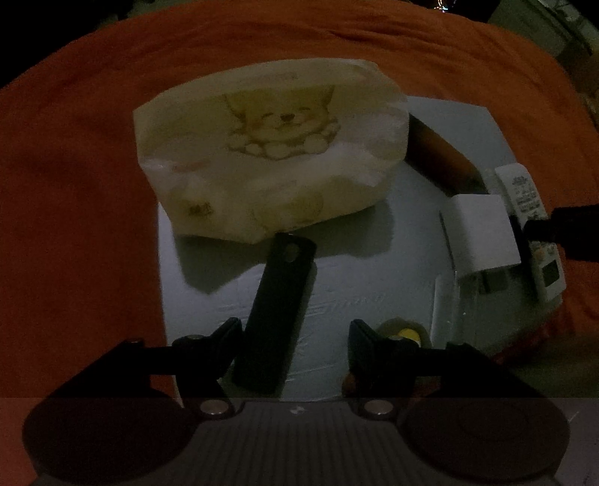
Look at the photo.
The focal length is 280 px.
Q1. Of the two, the tissue pack at pixel (270,160) and point (447,316), which is closest to the camera?
A1. the tissue pack at pixel (270,160)

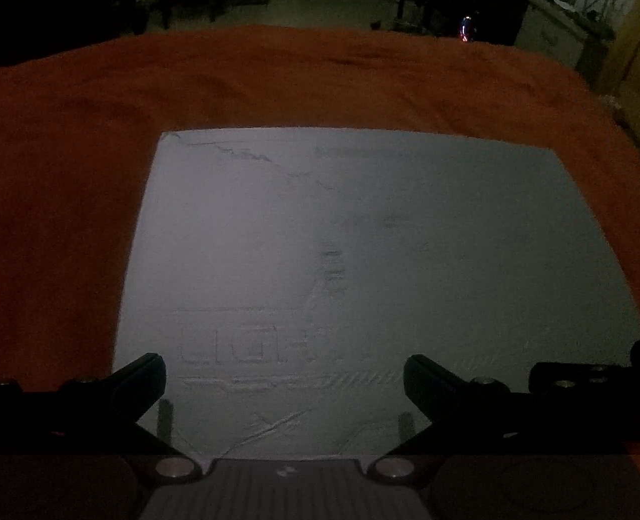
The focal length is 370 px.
Q2. Of the two, the grey mat at pixel (368,273) and the orange-red cloth at pixel (13,222), which is closest to the camera?
A2. the grey mat

